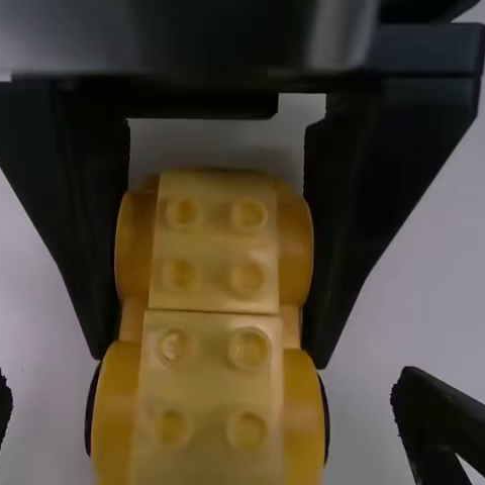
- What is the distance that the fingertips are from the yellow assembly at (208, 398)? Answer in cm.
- 1.1 cm.
